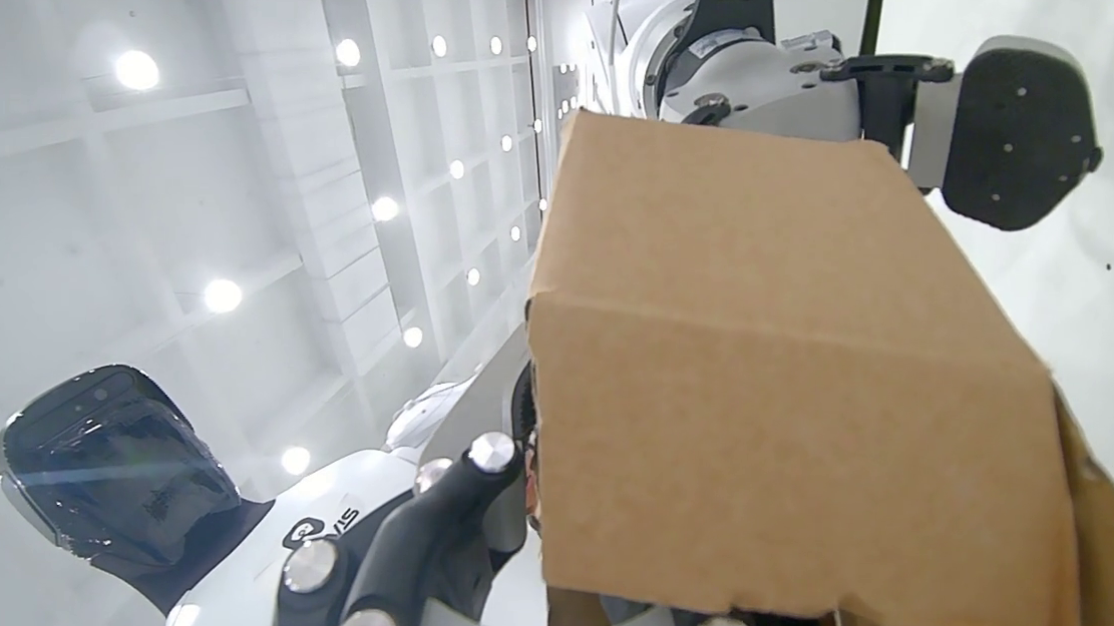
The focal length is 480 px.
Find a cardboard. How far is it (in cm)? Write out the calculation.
Pixel: (789, 406)
Edge pixels: (531, 351), (1054, 405)
Size in pixels = √((1054 - 531)² + (405 - 351)²) = 526 px
Physical size ≈ 7.1 cm
Depth = focal length × physical size / size in pixels = 480 × 7.1 / 526 = 6.5 cm
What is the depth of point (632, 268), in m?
0.071
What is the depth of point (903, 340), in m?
0.064
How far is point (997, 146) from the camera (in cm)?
13.9
